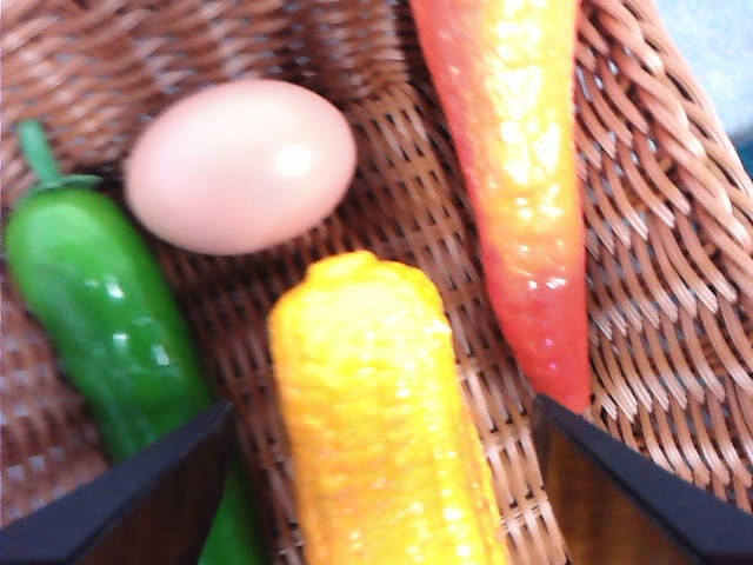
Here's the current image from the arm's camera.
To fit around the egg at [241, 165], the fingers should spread 0.04 m.
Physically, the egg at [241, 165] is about 0.06 m in length.
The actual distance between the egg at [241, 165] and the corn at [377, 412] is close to 0.07 m.
